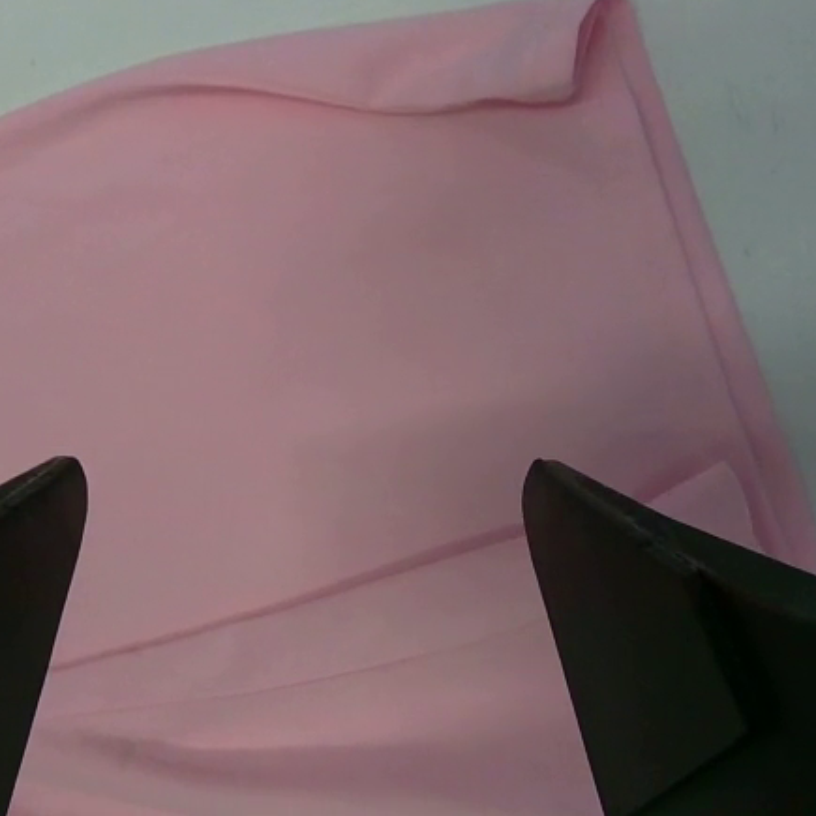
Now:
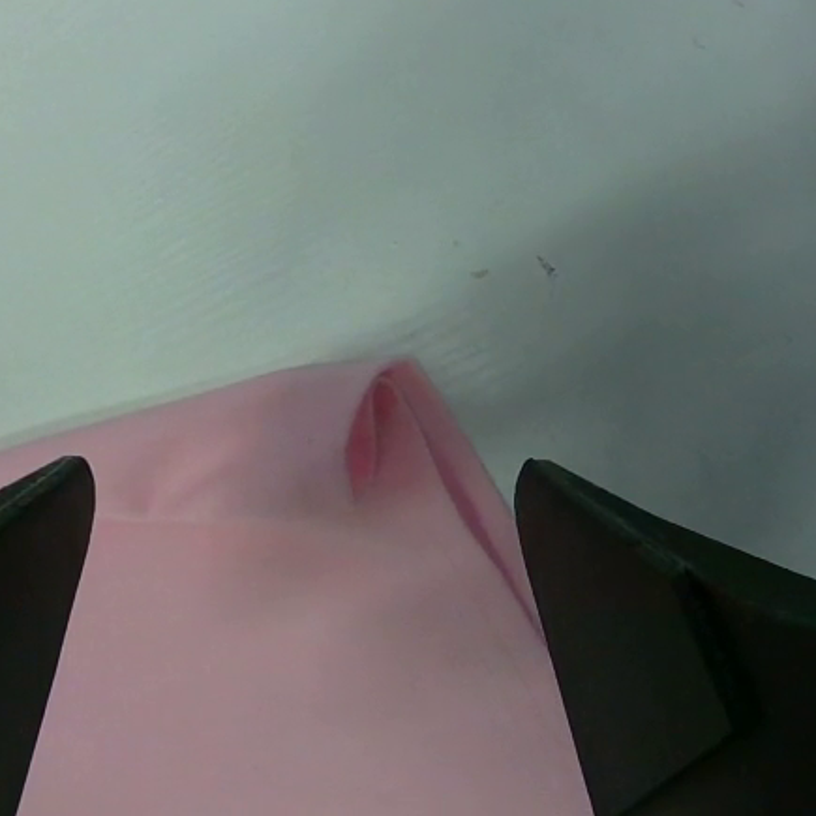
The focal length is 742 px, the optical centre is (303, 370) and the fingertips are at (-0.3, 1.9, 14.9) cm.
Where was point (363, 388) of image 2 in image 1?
[580, 14]
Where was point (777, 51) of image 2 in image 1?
out of view
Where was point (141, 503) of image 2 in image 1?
[369, 93]
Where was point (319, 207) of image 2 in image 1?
out of view
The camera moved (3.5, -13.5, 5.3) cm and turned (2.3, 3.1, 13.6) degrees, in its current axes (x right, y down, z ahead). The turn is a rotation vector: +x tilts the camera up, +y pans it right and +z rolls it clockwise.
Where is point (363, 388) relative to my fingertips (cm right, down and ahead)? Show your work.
In image 1: (580, 14)
Lens distortion: small
Without the rotation = (580, 14) rotated by (-2.3, -3.1, -13.6) degrees = (446, 7)
Shift in y = 7 - 388 = -381 px
Pixels from centre = 7 - 370 = -363 px
Depth = (focal length * move down - pixels from centre * move ahead) / shift = (742 * (-13.5) - (-363) * 5.3) / (-381) = (-10017 - (-1923.9)) / (-381) = -8093.1 / (-381) = 21.2 cm
Right of the camera = (x - centre x) * depth / focal length = (363 - 303) * 21.2 / 742 = 1.7 cm
Down from the camera = (y - centre y) * depth / focal length = (388 - 370) * 21.2 / 742 = 0.5 cm
From the fingertips = (right, down, depth) - fingertips = (1.7, 0.5, 21.2) - (-0.3, 1.9, 14.9) = (2.0, -1.4, 6.3) cm
Between the fingers? no
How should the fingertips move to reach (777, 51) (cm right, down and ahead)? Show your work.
In image 1: out of view, so can't triangulate
Depth by eye ≈ 18.3 cm
Right of the camera ≈ 11.9 cm
Down from the camera ≈ -8.0 cm
From the fingertips = (right, down, depth) - fingertips = (11.9, -8.0, 18.3) - (-0.3, 1.9, 14.9) = (12.2, -9.9, 3.4) cm
Between the fingers? no
